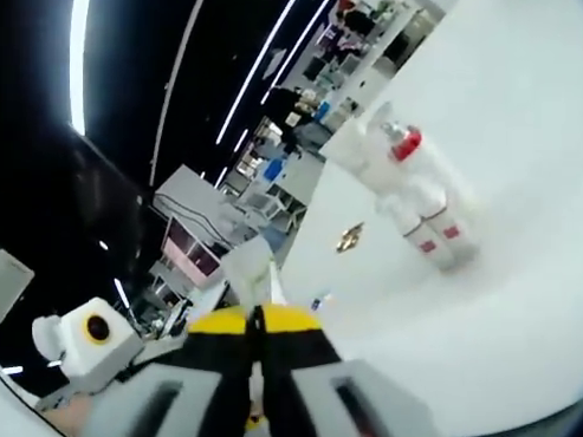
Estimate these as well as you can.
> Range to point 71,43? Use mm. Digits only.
831
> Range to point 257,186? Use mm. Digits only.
3591
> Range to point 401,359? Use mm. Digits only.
214
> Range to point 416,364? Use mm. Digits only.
192
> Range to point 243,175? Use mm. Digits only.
5090
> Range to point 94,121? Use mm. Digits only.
1919
